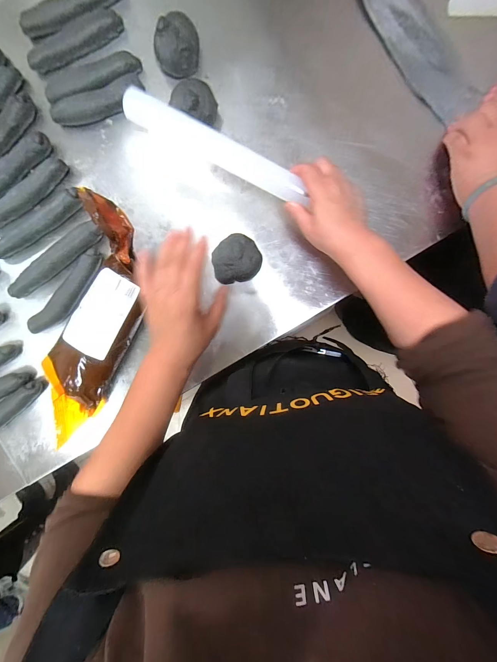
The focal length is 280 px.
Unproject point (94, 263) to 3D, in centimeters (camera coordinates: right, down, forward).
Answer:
(-23.5, -9.9, 42.9)

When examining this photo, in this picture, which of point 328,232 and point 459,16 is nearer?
point 328,232

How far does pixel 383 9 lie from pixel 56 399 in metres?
0.708

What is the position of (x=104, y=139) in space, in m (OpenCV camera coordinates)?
(-0.217, -0.284, 0.439)

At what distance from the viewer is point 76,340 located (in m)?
0.394

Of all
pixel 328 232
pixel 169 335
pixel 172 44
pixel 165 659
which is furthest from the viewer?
pixel 172 44

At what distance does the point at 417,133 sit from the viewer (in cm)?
41.2

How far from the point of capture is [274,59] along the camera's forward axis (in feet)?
1.423

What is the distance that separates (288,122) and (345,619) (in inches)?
21.03

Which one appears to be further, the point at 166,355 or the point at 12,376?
the point at 12,376

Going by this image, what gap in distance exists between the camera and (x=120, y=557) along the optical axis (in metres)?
0.168

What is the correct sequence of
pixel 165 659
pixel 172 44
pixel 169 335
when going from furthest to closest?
pixel 172 44, pixel 169 335, pixel 165 659

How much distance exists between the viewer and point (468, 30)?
0.407 metres

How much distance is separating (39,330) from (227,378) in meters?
0.309

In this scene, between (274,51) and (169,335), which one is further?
(274,51)

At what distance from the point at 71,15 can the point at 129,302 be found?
424mm

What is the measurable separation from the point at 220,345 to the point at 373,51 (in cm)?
45.9

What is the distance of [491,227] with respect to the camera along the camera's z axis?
12.81 inches

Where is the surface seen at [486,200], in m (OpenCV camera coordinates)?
(0.274, -0.148, 0.342)

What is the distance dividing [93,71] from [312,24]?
1.034ft

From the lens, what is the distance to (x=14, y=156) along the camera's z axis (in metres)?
0.426

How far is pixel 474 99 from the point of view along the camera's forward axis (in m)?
0.412

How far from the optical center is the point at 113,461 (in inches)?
11.35
